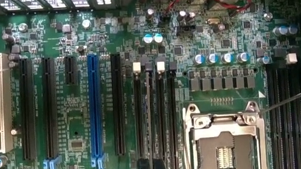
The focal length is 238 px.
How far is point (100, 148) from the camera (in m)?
0.205
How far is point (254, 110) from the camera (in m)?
0.218
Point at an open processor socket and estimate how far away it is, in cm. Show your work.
Pixel: (226, 153)
Edges: (184, 154), (265, 151)
Size in pixels = sqrt((265 - 184)**2 + (154 - 151)**2) = 81 px
Actual size ~ 7.6 cm
Distance = focal length * actual size / size in pixels = 238 * 7.6 / 81 = 22.3 cm
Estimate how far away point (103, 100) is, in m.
0.215
